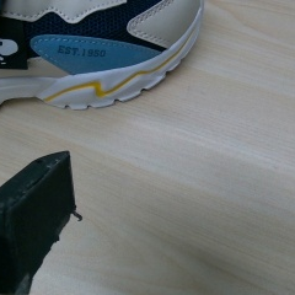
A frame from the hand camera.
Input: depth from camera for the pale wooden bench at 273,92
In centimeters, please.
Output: 17 cm
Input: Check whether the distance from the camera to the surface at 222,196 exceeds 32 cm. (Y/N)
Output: N
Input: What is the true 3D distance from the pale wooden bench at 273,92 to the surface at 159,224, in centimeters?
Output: 11 cm
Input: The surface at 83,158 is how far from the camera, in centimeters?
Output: 17 cm
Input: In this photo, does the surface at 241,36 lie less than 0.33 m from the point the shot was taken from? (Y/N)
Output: Y
